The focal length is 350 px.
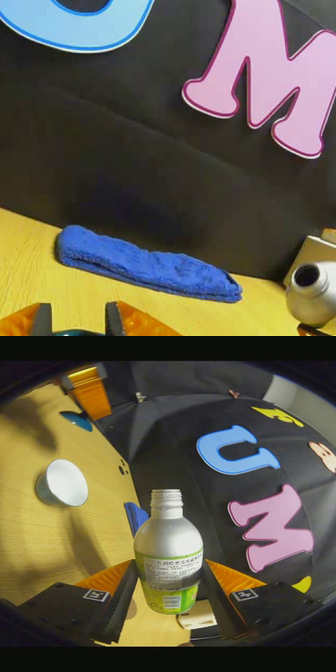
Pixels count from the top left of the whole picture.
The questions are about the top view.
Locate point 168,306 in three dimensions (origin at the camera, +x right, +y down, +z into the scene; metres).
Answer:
(0.010, 0.228, 0.464)

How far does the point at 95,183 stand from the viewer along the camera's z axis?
0.653 metres

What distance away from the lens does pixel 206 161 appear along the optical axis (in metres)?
0.685

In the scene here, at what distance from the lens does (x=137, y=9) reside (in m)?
0.577

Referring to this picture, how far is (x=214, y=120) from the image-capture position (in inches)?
26.15

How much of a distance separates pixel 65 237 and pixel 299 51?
0.646 meters

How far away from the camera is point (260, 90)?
0.669 meters

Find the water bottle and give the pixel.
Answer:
(321, 293)

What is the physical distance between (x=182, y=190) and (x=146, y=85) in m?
0.244

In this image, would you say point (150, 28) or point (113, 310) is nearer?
point (113, 310)

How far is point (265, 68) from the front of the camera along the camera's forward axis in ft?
2.178

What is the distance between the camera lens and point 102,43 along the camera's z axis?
575mm

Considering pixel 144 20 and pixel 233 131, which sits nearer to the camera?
pixel 144 20

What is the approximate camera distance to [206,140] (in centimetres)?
67.1

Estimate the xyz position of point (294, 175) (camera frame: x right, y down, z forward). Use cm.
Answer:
(29.0, 2.2, 73.9)

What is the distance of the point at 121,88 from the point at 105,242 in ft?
1.081

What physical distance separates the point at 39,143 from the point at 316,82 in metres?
0.607

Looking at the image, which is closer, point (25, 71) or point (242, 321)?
point (242, 321)
